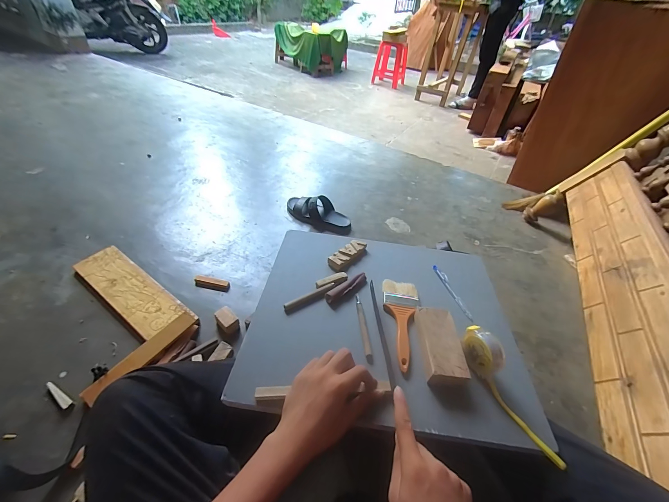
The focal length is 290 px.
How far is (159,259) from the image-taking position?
922 mm

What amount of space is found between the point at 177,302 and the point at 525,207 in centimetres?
144.4

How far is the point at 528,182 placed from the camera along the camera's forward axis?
1592 millimetres

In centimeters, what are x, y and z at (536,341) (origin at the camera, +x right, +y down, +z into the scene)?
(56.2, 25.1, 81.5)

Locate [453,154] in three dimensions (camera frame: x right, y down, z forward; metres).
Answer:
(1.027, -0.839, 2.538)

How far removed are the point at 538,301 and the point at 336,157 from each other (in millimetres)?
1185

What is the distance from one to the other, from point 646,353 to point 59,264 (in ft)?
4.699

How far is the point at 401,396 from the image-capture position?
39.0 cm

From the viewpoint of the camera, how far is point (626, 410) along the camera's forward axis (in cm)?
48.2

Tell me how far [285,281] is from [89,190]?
1.140 metres

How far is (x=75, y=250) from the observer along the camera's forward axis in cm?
91.5

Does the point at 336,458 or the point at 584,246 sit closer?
the point at 336,458

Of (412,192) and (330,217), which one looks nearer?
(330,217)

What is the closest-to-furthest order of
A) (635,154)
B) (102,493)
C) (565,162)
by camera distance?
(102,493), (635,154), (565,162)

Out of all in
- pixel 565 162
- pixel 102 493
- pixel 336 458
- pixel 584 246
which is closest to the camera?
pixel 102 493

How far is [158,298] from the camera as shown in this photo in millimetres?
786

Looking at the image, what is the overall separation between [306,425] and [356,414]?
6.9 cm

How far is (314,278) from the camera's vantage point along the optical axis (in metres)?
0.595

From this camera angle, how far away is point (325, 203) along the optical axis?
1.192m

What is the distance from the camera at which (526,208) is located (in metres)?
1.322

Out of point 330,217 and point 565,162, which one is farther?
point 565,162

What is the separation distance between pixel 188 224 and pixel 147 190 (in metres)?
0.325

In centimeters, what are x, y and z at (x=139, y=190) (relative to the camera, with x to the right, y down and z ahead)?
(-80.6, -25.0, 121.3)
